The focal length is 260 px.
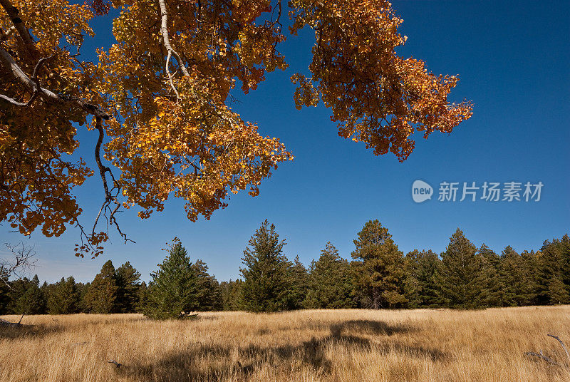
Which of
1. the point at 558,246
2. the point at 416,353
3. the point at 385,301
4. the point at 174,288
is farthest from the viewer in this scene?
the point at 558,246

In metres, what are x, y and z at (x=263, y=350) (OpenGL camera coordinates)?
(-0.53, -4.07, -6.49)

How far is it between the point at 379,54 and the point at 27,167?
5508 mm

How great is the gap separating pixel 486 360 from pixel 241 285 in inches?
698

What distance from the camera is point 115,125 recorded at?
16.0 feet

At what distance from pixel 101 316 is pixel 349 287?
27.6 metres

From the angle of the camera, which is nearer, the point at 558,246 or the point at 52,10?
the point at 52,10

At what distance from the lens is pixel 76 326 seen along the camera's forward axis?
37.8 feet

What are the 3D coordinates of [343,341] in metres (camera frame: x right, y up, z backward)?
(1.72, -4.38, -7.46)

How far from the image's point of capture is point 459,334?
29.1ft

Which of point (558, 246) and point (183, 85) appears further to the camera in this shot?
point (558, 246)

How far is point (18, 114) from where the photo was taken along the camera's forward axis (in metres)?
2.94

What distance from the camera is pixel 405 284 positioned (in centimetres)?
3086

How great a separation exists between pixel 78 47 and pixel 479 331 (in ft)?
46.0

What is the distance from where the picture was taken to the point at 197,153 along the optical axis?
3.90 metres

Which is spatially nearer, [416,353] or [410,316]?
[416,353]

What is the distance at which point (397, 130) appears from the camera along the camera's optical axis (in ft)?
16.6

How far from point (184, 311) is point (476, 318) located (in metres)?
17.8

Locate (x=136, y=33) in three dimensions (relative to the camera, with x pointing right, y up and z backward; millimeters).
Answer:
(-2662, 2815, -4574)

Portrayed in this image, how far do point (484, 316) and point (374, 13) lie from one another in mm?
18021

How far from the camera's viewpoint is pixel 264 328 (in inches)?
424

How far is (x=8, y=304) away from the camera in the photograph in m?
37.4

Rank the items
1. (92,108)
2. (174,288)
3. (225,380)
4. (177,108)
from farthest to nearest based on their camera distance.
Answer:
(174,288) → (225,380) → (177,108) → (92,108)
